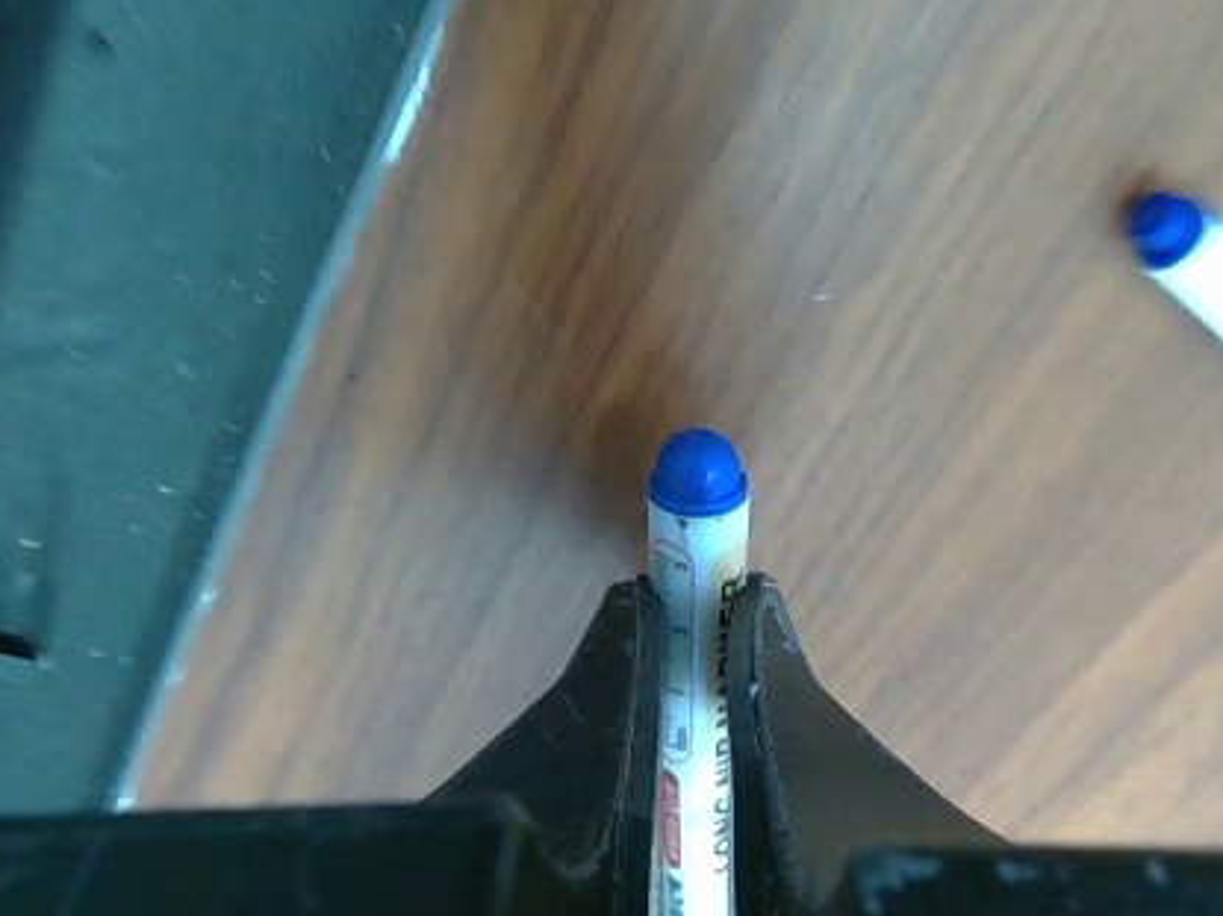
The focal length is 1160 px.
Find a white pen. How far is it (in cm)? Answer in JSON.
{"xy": [1192, 245], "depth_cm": 14.0}
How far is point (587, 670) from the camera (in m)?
0.109
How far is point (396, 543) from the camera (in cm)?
15.2
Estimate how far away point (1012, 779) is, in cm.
21.5
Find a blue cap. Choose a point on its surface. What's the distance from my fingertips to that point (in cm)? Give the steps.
Where the fingertips would meet: at (696, 603), depth ≈ 14.9 cm
Blue cap: at (699, 481), depth ≈ 12.9 cm
Ahead = object depth - fingertip depth = 12.9 - 14.9 = -2.0 cm
Right of the fingertips ≈ 0.1 cm
Down from the fingertips ≈ -1.6 cm
Total distance = √(ahead² + right² + down²) = √((-2.0)² + 0.1² + (-1.6)²) = 2.6 cm
